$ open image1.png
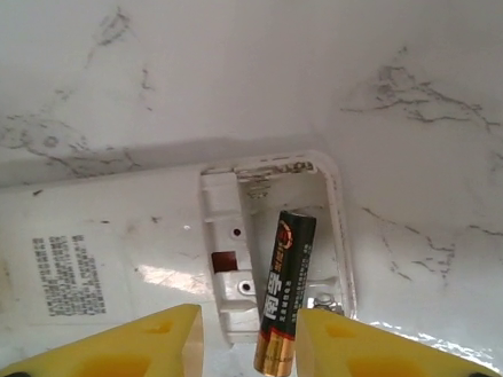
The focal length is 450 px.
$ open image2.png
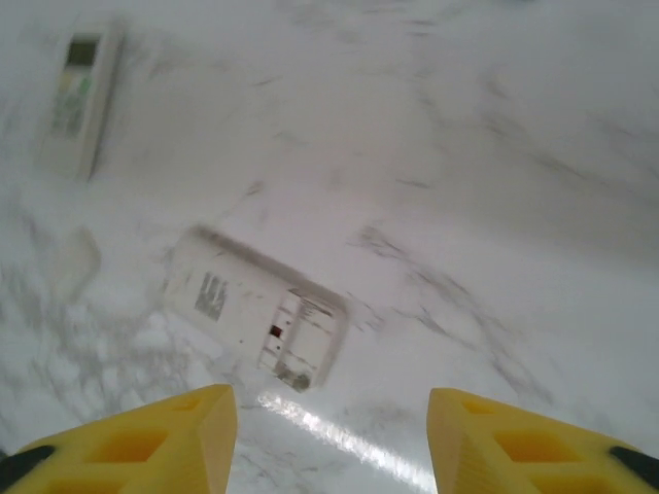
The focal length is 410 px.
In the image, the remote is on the left.
